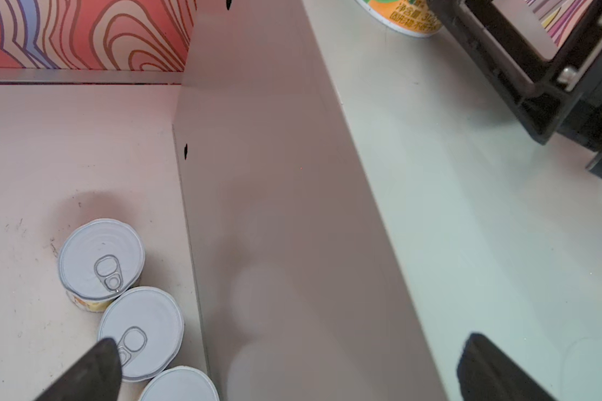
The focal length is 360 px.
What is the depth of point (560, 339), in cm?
13.7
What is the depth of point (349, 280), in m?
0.150
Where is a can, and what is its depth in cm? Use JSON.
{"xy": [102, 252], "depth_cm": 35.4}
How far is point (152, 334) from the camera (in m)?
0.338
